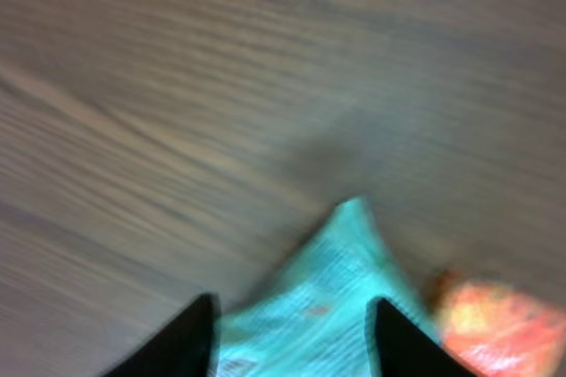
Q: To reach the teal pack, how far do I go left or right, up or down, forward or back?
A: Shift 0.0 cm right, 7.4 cm down and 5.8 cm forward.
